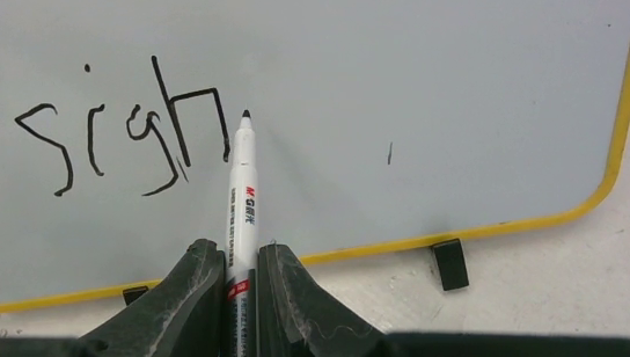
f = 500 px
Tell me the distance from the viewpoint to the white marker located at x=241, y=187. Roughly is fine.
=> Its depth is about 16 cm.
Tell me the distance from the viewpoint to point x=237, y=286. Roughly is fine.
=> Its depth is about 12 cm.
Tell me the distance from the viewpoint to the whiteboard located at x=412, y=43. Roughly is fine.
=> Its depth is about 21 cm.
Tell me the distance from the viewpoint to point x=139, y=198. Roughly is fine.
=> Its depth is about 23 cm.
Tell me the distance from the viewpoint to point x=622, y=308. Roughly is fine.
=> Its depth is about 26 cm.
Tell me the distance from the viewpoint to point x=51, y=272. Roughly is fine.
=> Its depth is about 25 cm.
